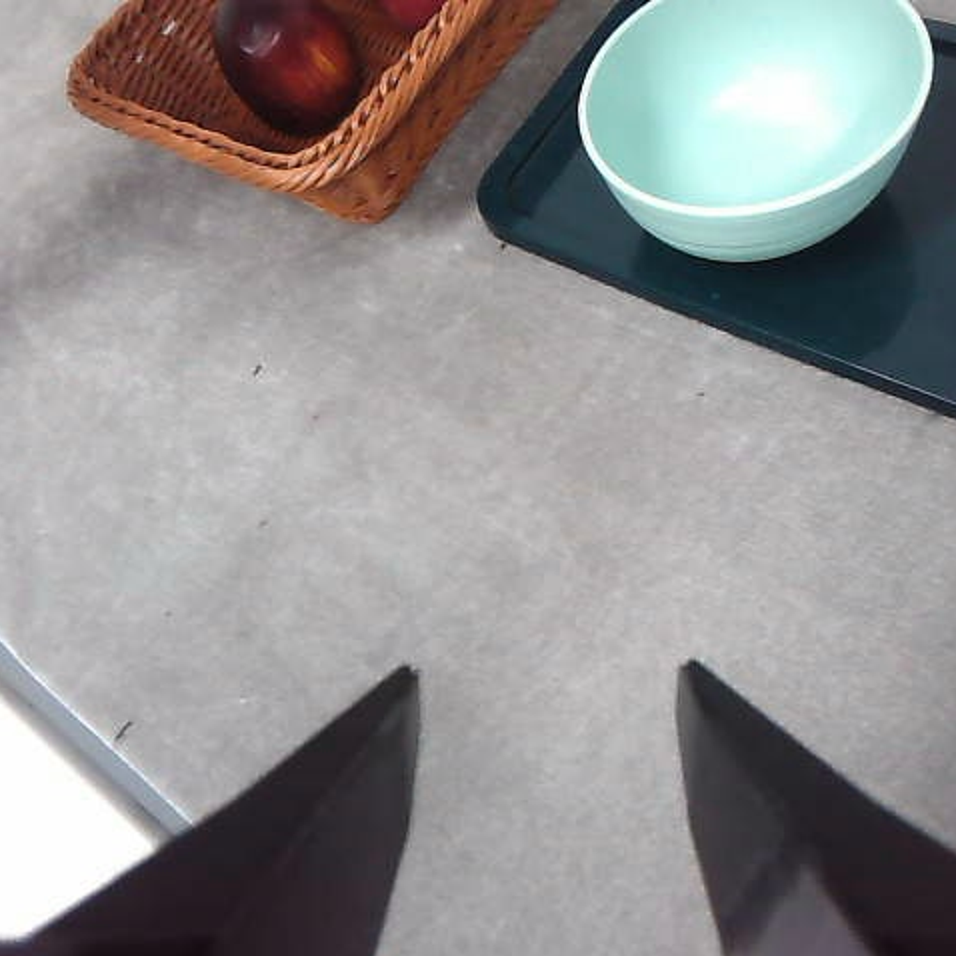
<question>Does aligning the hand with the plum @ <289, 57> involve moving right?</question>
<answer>No</answer>
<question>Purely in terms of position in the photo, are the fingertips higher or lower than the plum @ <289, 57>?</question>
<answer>Lower</answer>
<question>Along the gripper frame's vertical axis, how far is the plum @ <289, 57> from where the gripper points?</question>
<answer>Up: 10.1 centimeters</answer>
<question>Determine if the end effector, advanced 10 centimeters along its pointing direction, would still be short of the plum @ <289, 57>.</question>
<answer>Yes</answer>
